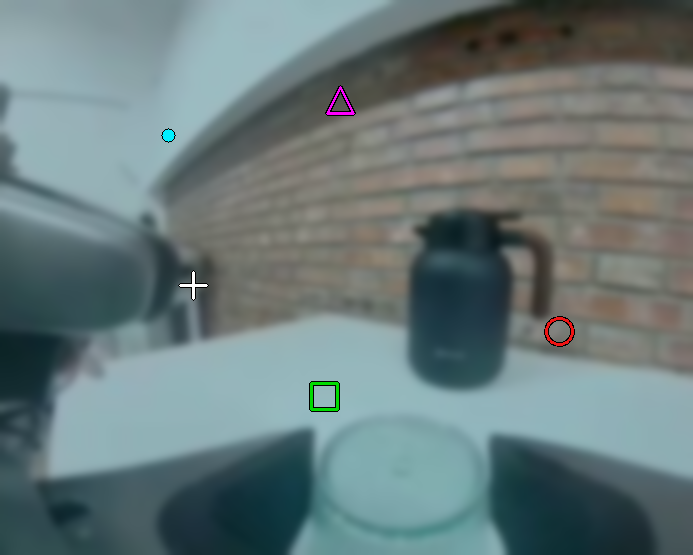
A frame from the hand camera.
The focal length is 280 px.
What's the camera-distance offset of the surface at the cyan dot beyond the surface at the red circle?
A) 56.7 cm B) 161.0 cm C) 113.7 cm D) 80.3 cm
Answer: C
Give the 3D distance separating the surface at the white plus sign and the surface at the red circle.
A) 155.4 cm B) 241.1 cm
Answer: A
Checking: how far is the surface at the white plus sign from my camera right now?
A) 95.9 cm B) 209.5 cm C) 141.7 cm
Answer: C
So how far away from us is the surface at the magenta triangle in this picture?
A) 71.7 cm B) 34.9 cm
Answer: A
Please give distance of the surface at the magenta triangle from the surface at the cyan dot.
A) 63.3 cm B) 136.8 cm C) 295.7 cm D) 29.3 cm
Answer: B
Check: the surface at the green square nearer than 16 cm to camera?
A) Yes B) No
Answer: B
